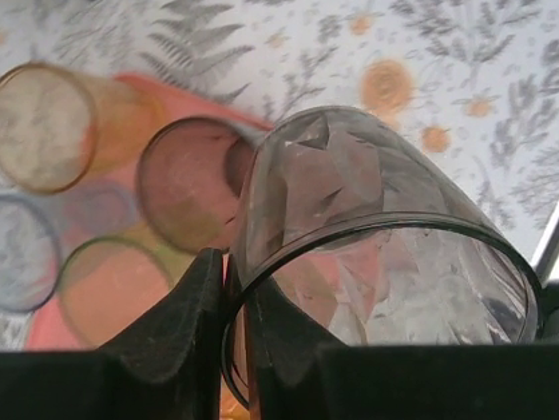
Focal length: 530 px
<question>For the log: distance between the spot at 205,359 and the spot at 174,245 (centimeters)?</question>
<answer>Looks like 23.3 cm.</answer>
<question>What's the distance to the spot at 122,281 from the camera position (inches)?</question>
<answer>13.0 in, roughly.</answer>
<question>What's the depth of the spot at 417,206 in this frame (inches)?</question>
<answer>I'd say 4.8 in.</answer>
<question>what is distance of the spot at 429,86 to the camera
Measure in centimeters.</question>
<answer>It's 40.8 cm away.</answer>
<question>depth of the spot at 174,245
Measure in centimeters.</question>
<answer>Estimated at 31.4 cm.</answer>
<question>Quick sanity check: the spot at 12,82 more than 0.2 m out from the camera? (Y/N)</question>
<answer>Y</answer>
